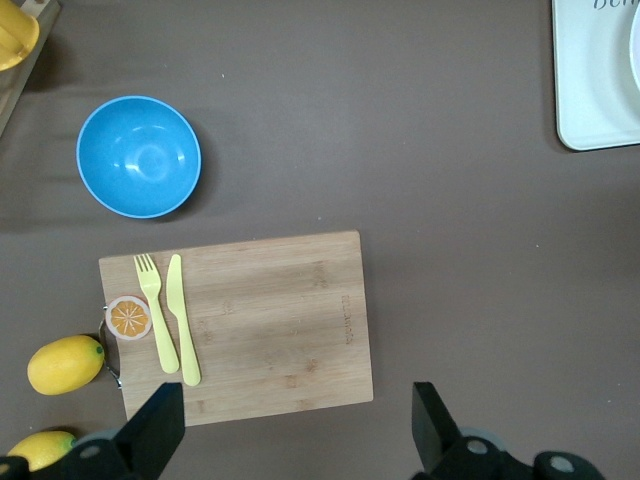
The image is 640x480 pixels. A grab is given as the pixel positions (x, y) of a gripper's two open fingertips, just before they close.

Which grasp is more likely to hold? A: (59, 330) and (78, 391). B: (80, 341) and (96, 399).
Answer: A

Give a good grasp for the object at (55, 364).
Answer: [[45, 333], [95, 386]]

